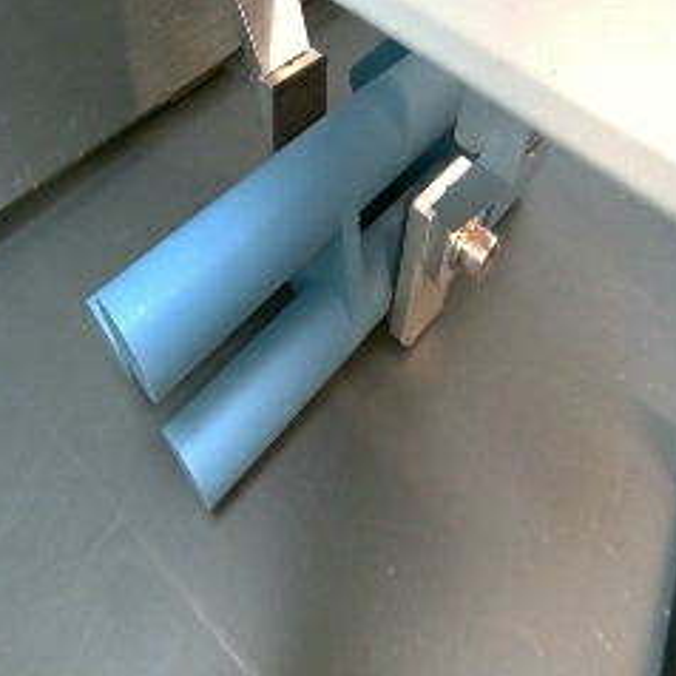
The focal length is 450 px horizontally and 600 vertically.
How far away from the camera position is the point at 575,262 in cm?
16.4

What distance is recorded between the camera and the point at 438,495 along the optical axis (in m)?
0.12

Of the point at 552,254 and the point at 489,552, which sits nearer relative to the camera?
the point at 489,552

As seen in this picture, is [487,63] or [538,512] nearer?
[487,63]

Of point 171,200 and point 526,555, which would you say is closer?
point 526,555

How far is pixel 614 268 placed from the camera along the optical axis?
0.538 feet

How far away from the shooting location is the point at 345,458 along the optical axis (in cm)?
12.1

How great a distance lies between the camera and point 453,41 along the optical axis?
0.07 metres

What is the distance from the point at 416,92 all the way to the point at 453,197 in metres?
0.03

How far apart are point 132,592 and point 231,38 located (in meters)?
0.17

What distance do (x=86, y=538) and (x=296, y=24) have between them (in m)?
0.13

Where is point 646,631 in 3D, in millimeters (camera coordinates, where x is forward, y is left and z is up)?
(107, -73, -52)

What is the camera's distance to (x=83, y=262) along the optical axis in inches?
5.72

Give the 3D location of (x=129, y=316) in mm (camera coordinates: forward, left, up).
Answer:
(88, 42, 3)

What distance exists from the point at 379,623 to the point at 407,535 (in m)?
0.02

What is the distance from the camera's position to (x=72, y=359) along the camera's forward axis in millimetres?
128

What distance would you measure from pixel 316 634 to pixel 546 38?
0.316 ft

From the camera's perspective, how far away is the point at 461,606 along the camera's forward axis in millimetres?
106

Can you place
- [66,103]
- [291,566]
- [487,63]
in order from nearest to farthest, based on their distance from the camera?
[487,63]
[291,566]
[66,103]

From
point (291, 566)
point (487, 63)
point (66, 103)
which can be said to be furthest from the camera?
point (66, 103)

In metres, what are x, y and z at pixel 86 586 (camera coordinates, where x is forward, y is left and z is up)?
(0.100, 0.059, -0.044)

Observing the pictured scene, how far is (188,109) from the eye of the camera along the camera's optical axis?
0.19 meters

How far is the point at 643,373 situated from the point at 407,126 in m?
0.10
